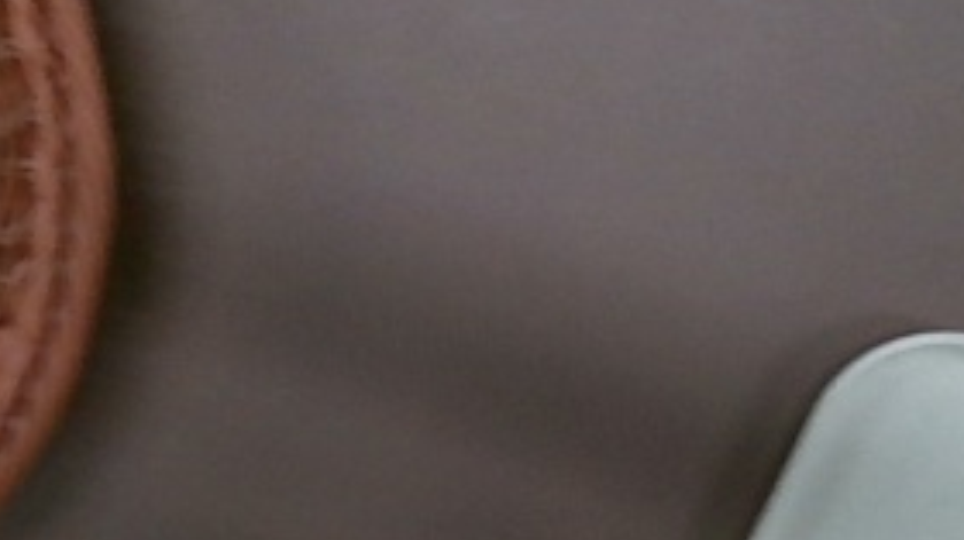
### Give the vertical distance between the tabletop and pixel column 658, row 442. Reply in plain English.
Its height is 0.0 cm.

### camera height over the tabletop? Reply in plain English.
It's 38.7 cm up.

